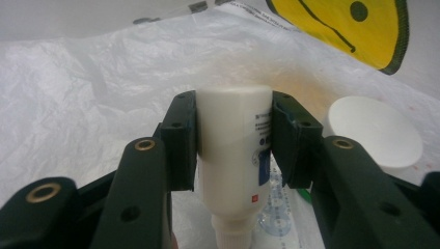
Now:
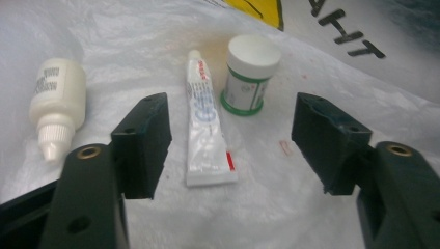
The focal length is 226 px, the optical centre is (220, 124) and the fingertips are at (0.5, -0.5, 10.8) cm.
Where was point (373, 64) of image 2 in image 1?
out of view
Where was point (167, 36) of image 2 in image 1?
[214, 70]
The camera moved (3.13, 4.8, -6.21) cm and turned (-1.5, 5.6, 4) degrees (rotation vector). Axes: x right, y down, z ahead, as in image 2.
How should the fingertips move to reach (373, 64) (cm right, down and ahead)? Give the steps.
Match in image 1: out of view, so can't triangulate
Depth by eye: about 15.9 cm
Right of the camera: about 10.9 cm
Down from the camera: about -4.3 cm
From the fingertips = (right, down, depth) - fingertips = (10.9, -4.3, 15.9) - (0.5, -0.5, 10.8) = (10.4, -3.8, 5.1) cm
If I closed now, would that point be between the fingertips? no
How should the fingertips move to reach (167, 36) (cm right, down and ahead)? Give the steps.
Match in image 1: (214, 70)
Lens distortion: small
With the camera's turn undone = (214, 70) rotated by (1.5, -5.6, -4) degrees = (188, 65)
Disparity in y = 65 - 36 = 29 px
Pixels from centre = 65 - 124 = -59 px
Depth = (focal length * move down - pixels from centre * move ahead) / disparity = (226 * 4.8 - (-59) * (-6.21)) / 29 = (1084.8 - 366.39) / 29 = 718.41 / 29 = 24.8 cm
Right of the camera = (x - centre x) * depth / focal length = (167 - 220) * 24.8 / 226 = -5.8 cm
Down from the camera = (y - centre y) * depth / focal length = (36 - 124) * 24.8 / 226 = -9.7 cm
From the fingertips = (right, down, depth) - fingertips = (-5.8, -9.7, 24.8) - (0.5, -0.5, 10.8) = (-6.3, -9.2, 14.0) cm
If I closed now, would that point be between the fingertips? no
